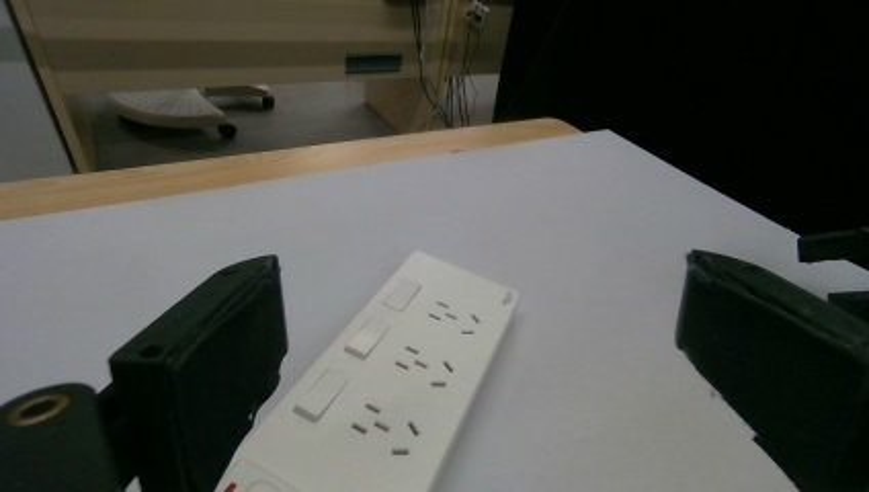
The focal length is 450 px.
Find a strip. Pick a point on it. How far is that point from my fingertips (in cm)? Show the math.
Where the fingertips would meet: at (472, 275), depth ≈ 11.4 cm
Strip: at (398, 378), depth ≈ 24.5 cm
Ahead = object depth − fingertip depth = 24.5 − 11.4 = 13.1 cm
Right of the fingertips ≈ -3.0 cm
Down from the fingertips ≈ 6.5 cm
Straight-line distance = √(ahead² + right² + down²) = √(13.1² + (-3.0)² + 6.5²) = 14.9 cm
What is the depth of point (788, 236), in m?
0.493
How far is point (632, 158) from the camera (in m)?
0.604
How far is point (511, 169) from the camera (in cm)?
52.4
